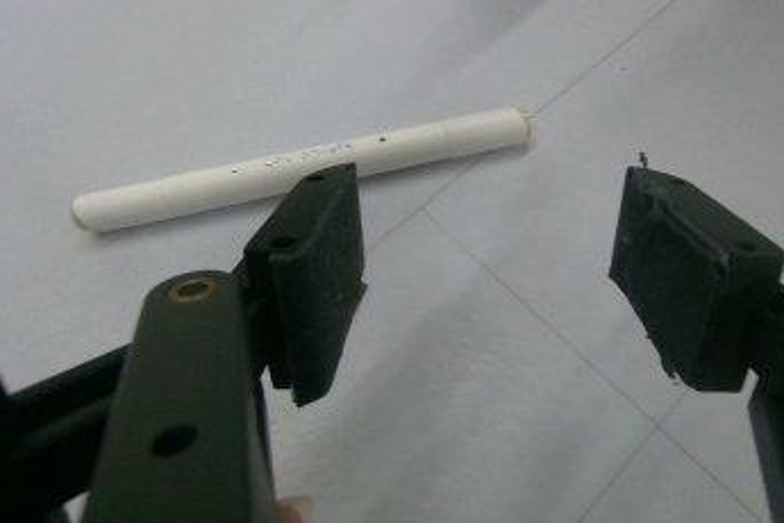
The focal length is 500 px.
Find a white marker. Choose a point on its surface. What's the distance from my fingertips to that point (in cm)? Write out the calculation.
Where the fingertips would meet: at (478, 228), depth ≈ 10.8 cm
White marker: at (203, 189), depth ≈ 15.3 cm
Forward = object depth − fingertip depth = 15.3 − 10.8 = 4.5 cm
Right of the fingertips ≈ -8.4 cm
Down from the fingertips ≈ -1.4 cm
Straight-line distance = √(forward² + right² + down²) = √(4.5² + (-8.4)² + (-1.4)²) = 9.6 cm
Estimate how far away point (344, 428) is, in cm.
12.9
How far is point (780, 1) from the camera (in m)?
0.194
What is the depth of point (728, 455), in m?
0.124
